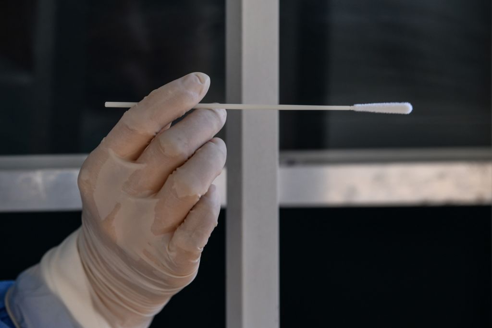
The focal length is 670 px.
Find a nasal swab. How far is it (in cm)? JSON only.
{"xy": [254, 106], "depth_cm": 31.5}
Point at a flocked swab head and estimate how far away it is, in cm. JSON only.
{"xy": [385, 107], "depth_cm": 32.1}
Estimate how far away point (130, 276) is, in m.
0.36
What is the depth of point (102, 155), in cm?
33.4
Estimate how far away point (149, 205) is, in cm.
33.4
